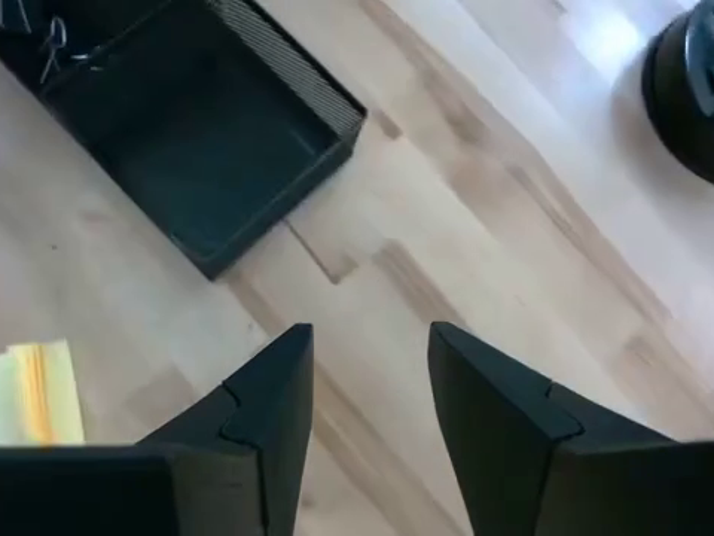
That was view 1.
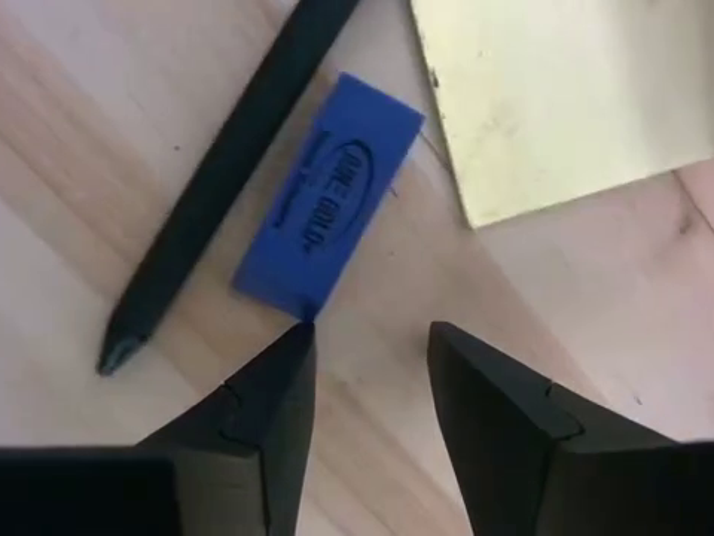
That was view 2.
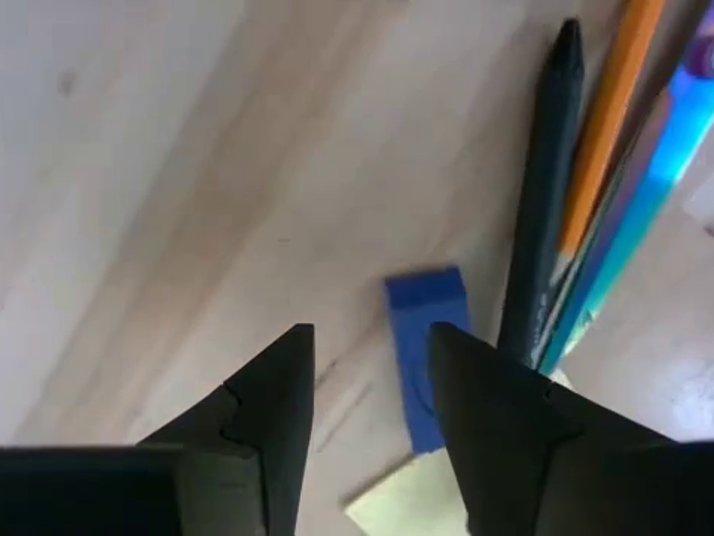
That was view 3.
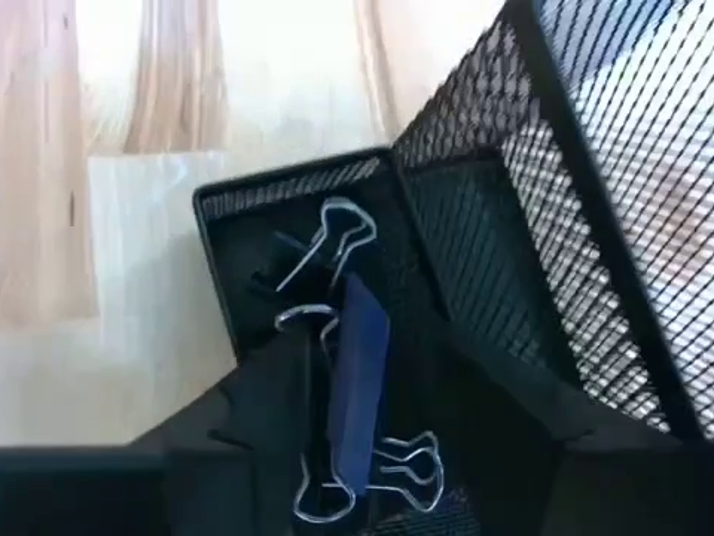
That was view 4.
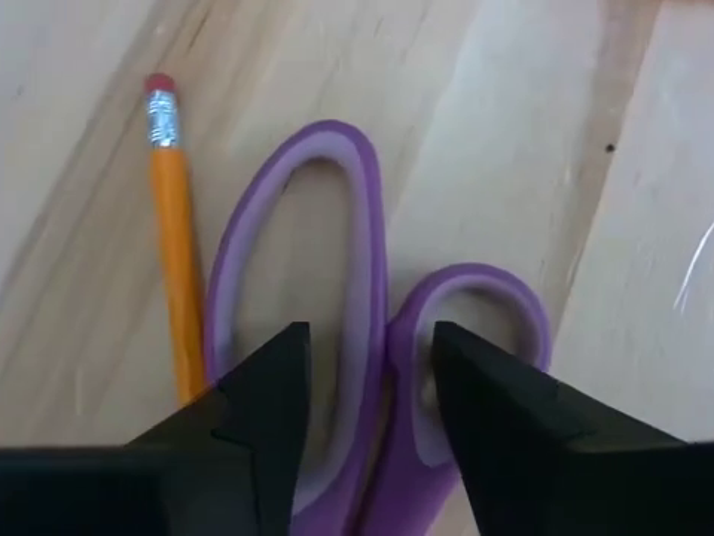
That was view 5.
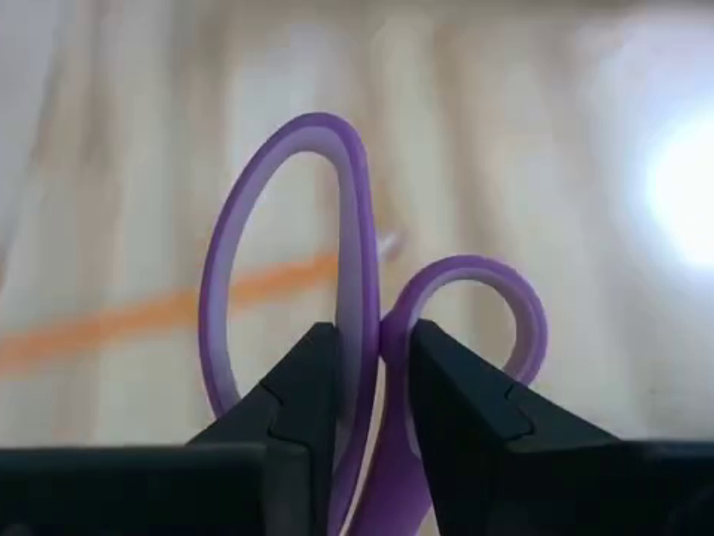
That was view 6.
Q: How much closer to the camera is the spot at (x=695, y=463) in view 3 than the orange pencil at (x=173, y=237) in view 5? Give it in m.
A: 0.054 m.
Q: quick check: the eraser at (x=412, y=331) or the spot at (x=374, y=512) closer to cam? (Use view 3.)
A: The eraser at (x=412, y=331).
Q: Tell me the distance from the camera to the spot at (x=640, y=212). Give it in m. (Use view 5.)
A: 0.110 m.
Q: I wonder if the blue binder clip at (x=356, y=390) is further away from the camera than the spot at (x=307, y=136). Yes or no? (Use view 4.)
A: No.
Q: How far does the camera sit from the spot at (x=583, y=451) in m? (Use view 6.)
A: 0.044 m.
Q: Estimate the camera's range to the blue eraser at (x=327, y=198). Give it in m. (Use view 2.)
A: 0.094 m.
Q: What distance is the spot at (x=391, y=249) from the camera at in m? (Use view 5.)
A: 0.099 m.
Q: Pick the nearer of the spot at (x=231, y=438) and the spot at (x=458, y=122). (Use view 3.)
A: The spot at (x=231, y=438).
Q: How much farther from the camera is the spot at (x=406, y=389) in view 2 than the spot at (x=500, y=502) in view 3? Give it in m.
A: 0.031 m.
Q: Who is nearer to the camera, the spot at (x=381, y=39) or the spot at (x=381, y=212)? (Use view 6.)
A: The spot at (x=381, y=212).
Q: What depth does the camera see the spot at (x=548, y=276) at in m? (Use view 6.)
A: 0.246 m.
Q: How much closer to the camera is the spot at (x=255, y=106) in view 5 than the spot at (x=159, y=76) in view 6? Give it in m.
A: 0.146 m.
